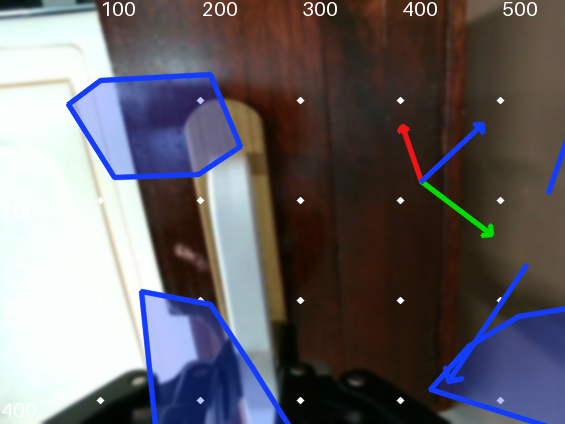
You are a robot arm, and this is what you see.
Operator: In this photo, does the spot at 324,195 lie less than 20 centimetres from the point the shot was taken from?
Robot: yes
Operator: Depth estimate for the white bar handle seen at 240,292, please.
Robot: 13 centimetres
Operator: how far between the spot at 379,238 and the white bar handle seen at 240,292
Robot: 8 centimetres
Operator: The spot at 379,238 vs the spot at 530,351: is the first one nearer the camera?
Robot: yes
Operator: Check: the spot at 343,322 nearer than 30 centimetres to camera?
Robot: yes
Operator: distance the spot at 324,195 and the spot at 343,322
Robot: 7 centimetres
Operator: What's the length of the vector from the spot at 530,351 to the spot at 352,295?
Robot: 12 centimetres
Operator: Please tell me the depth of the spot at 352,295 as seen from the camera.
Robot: 17 centimetres
